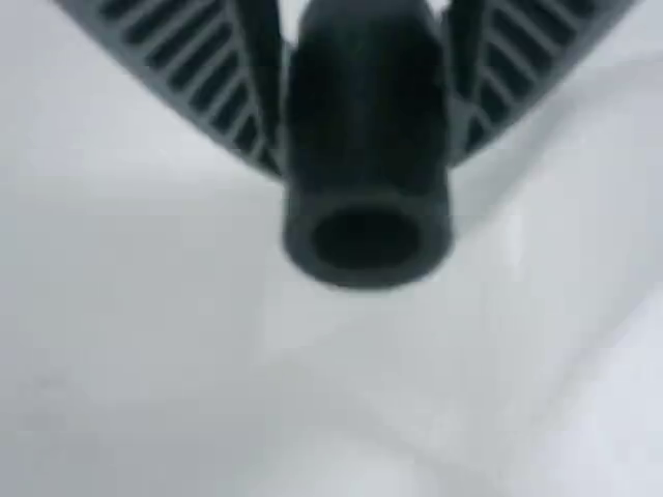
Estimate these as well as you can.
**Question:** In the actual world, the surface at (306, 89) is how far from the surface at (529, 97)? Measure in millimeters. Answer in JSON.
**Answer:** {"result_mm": 35}

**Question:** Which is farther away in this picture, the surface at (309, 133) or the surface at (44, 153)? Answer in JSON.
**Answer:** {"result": "surface at (44, 153)"}

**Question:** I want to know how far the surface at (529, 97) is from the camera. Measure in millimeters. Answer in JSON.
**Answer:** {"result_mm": 70}

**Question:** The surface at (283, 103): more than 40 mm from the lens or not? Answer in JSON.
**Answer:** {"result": true}

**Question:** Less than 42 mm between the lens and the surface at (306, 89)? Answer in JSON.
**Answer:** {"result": false}

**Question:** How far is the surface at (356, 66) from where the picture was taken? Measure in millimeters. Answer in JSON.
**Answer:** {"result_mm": 76}

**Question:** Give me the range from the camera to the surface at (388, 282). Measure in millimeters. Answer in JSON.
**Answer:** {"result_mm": 88}

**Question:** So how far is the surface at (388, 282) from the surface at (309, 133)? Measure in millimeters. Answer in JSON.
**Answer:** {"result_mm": 31}

